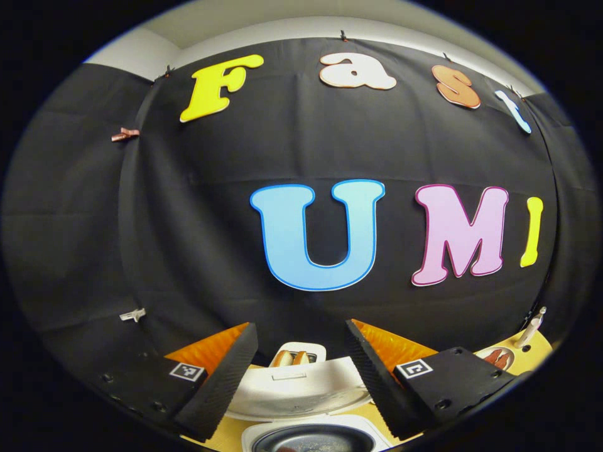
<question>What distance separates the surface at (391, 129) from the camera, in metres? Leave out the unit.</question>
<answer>0.447</answer>
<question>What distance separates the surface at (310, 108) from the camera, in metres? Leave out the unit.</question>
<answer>0.474</answer>
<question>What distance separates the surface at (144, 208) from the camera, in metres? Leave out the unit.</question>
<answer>0.513</answer>
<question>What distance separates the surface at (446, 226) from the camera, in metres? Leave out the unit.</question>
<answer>0.417</answer>
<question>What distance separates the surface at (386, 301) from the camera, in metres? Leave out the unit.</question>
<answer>0.455</answer>
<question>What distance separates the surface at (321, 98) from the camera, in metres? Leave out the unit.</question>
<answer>0.470</answer>
